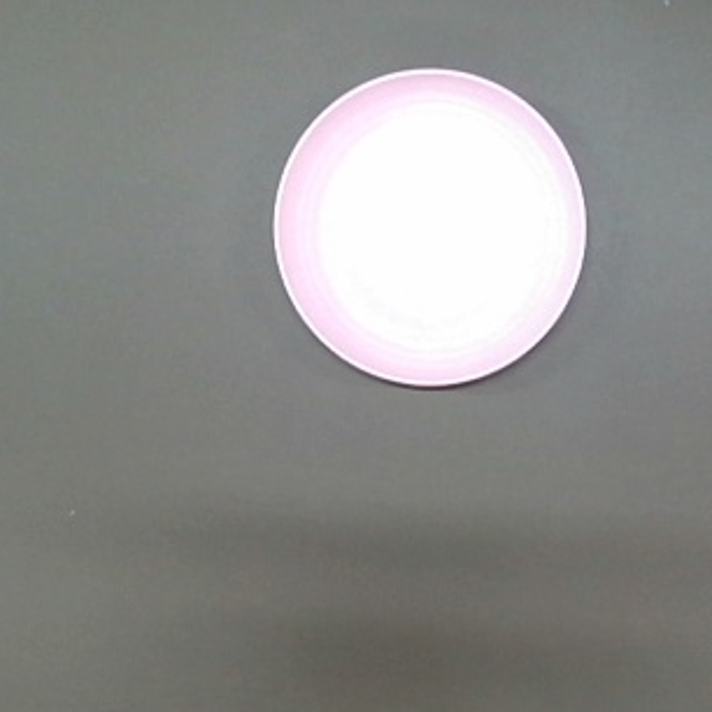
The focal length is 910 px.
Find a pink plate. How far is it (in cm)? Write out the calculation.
Position in the image: (431, 226)
Edge pixels: (430, 70), (430, 387)
Apparent size = 387 − 70 = 317 px
Physical size ≈ 19.9 cm
Depth = focal length × physical size ÷ apparent size = 910 × 19.9 ÷ 317 = 57.1 cm
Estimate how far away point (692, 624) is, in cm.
61.6
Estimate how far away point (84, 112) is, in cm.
59.1
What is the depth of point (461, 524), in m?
0.613
